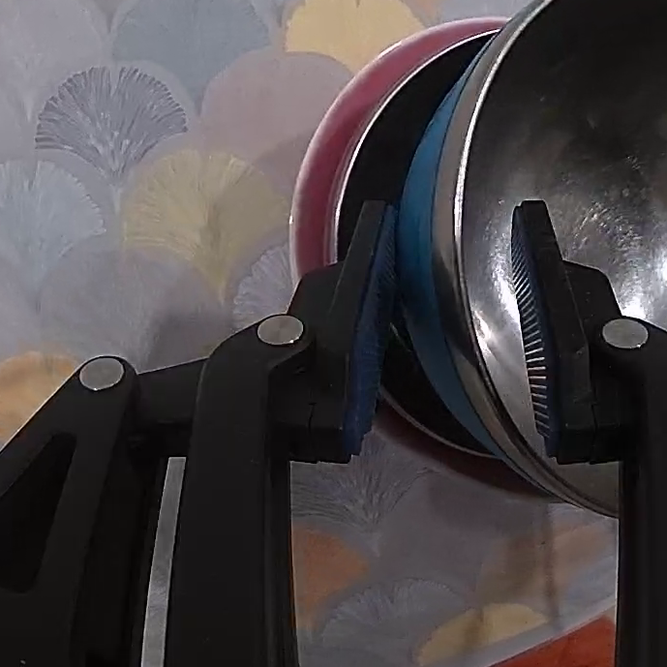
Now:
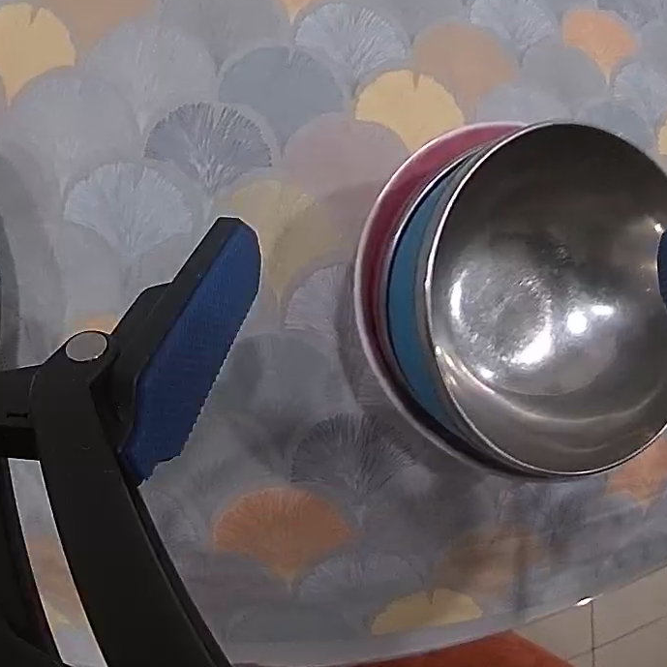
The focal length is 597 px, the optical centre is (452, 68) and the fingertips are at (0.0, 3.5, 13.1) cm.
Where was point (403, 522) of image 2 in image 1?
[429, 542]
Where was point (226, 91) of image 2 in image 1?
[121, 48]
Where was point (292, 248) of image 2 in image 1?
[228, 230]
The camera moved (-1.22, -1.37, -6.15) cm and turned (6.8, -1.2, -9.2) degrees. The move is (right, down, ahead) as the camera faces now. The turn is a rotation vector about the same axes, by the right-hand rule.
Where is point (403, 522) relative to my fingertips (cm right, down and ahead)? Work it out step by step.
Same point in image 1: (429, 542)
Lens distortion: large, but it mostly cancels out here
Corrected for the turn = (429, 542) rotated by (-6.8, 1.2, 9.2) degrees = (350, 658)
Parallax in y = 658 − 522 = 136 px
Pixels from centre = 658 − 68 = 590 px
Depth = (focal length × move down − pixels from centre × move ahead) / parallax = (597 × (-1.37) − 590 × (-6.15)) / 136 = (-817.89 − (-3628.5)) / 136 = 2810.61 / 136 = 20.7 cm
Right of the camera ≈ -2.2 cm
Down from the camera ≈ 20.1 cm
Offset = (right, down, depth) − fingertips = (-2.2, 20.1, 20.7) − (0.0, 3.5, 13.1) = (-2.2, 16.6, 7.6) cm
Would closing now pinch that exact spot? no
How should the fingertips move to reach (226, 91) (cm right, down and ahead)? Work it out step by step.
Same point in image 1: (121, 48)
Lens distortion: too large to triangulate
Depth by eye ≈ 25.6 cm
Right of the camera ≈ -10.3 cm
Down from the camera ≈ 1.1 cm
Offset = (right, down, depth) − fingertips = (-10.3, 1.1, 25.6) − (0.0, 3.5, 13.1) = (-10.3, -2.4, 12.5) cm
Would closing now pinch that exact spot? no
